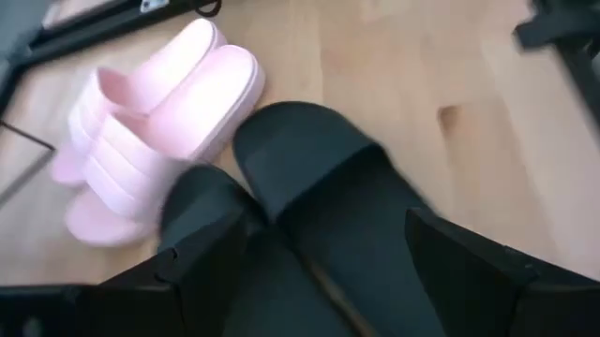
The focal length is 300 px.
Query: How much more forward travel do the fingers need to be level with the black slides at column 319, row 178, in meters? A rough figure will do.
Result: 0.08m ahead.
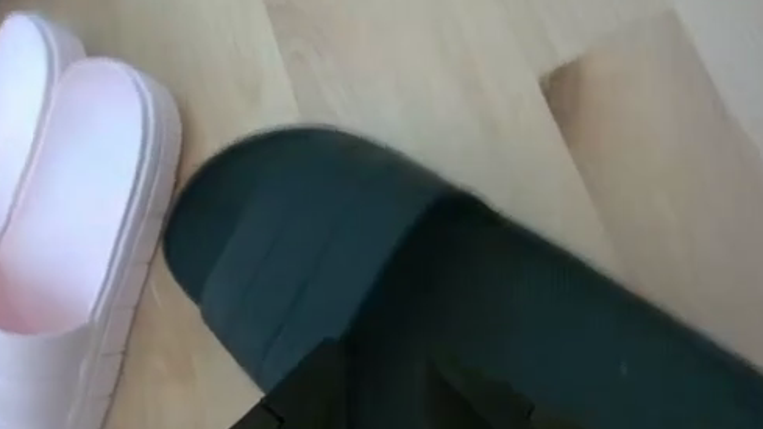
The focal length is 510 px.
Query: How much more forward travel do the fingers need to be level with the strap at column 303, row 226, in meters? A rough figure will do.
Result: 0.06m ahead.
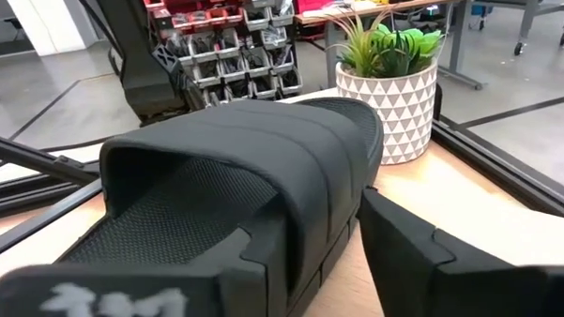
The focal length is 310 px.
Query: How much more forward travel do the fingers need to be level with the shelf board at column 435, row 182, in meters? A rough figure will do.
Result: 0.24m ahead.
